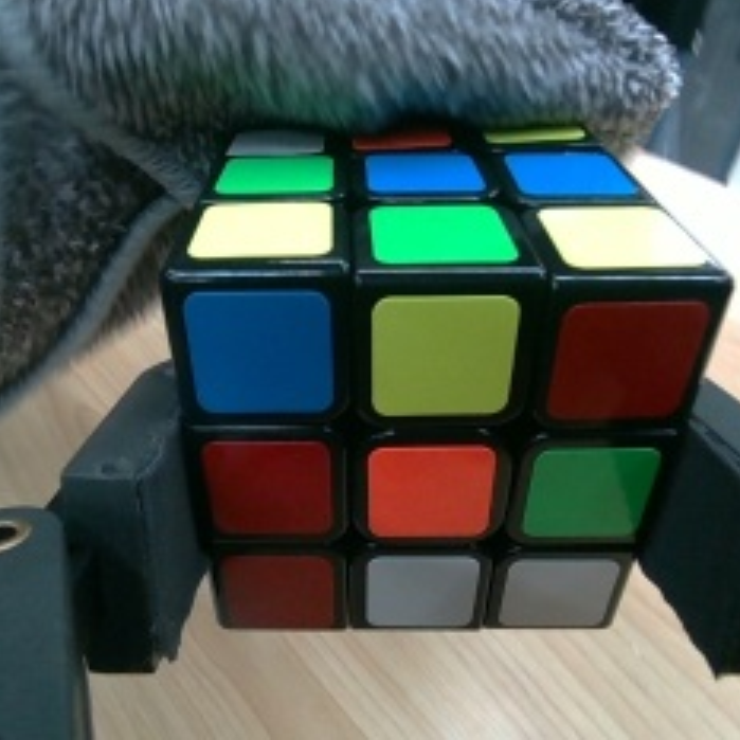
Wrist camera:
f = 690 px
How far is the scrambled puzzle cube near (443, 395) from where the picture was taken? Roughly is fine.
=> About 0.07 meters.
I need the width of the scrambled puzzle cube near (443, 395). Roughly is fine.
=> About 0.05 meters.
